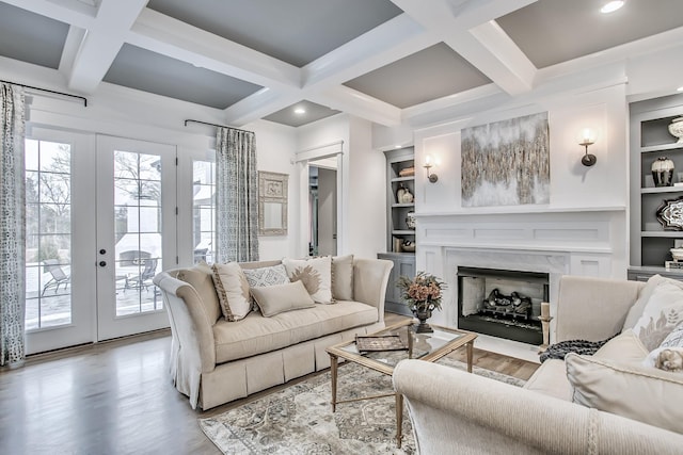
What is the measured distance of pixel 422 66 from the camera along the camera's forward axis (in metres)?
3.32

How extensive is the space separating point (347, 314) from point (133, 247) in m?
2.58

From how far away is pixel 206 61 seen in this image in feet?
9.28

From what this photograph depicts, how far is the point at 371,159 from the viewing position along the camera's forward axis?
5.03 m

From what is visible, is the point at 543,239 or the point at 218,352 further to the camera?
the point at 543,239

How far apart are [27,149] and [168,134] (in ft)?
4.25

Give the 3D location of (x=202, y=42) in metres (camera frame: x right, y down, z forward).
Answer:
(-1.06, -1.42, 2.69)

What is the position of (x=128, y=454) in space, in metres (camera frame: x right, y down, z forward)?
(-1.14, 1.22, 1.88)

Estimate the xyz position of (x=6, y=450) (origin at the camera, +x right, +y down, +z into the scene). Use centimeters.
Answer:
(-182, 121, 192)

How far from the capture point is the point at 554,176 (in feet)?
10.8

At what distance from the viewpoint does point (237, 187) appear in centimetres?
455

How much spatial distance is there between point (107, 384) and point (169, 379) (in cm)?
45

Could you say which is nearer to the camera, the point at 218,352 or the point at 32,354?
the point at 218,352

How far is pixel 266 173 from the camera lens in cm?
502

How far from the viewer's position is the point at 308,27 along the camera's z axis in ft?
8.64

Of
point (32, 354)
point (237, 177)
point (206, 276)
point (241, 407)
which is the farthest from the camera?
point (237, 177)

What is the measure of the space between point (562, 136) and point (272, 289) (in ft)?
9.78

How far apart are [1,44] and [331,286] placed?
3470 millimetres

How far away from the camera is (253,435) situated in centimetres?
203

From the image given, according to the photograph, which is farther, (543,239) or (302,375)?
(543,239)

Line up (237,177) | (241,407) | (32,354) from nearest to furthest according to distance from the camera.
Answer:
(241,407) < (32,354) < (237,177)

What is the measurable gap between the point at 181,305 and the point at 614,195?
350cm

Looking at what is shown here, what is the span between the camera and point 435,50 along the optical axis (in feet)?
9.89
